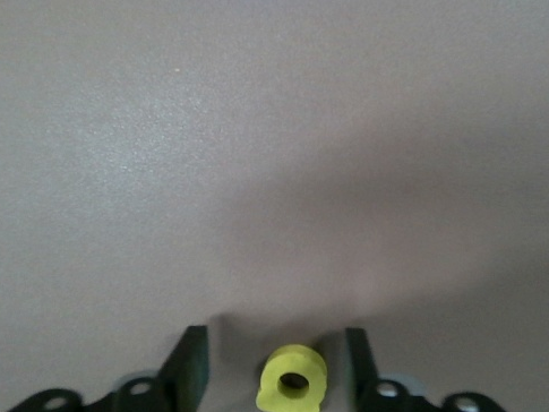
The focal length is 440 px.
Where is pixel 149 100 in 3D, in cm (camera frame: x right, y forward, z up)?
(-4.6, 16.6, 4.0)

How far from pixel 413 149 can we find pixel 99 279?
13.0 cm

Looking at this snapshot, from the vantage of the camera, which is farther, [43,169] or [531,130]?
[43,169]

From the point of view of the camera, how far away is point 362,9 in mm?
153

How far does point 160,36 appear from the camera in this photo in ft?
0.53

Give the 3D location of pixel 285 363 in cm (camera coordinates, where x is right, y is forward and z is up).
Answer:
(0.4, 16.3, -5.8)

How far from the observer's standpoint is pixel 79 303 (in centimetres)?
17.8

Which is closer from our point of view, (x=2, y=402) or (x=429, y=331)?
(x=429, y=331)

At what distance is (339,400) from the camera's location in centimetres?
17.0

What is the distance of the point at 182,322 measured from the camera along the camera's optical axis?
17.4cm

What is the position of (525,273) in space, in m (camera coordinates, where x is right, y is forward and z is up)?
(0.093, 0.156, -0.025)

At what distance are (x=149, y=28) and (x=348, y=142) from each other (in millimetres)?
84

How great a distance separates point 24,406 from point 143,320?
0.06 metres

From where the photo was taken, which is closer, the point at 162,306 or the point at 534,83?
the point at 534,83

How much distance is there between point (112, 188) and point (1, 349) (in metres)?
0.08

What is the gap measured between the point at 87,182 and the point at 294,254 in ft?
0.27

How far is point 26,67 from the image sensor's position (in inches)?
6.69

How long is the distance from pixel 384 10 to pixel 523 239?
3.85 inches

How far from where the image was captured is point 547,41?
146mm

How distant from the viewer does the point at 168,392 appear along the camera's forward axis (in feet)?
0.41

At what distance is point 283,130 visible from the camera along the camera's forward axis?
161 millimetres
